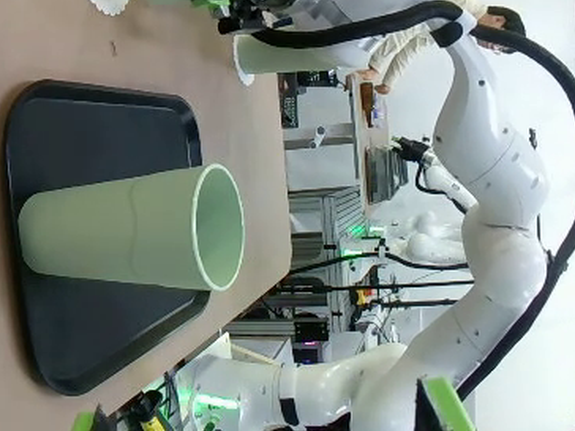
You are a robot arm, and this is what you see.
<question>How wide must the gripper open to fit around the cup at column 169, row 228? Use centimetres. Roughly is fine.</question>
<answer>7 centimetres</answer>
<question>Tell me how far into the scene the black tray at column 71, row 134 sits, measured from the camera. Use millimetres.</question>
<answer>488 millimetres</answer>
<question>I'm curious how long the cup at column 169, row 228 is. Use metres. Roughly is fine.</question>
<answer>0.17 metres</answer>
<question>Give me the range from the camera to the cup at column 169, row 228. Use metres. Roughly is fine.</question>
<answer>0.35 metres</answer>
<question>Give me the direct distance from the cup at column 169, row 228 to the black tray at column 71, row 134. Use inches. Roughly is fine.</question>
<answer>8 inches</answer>
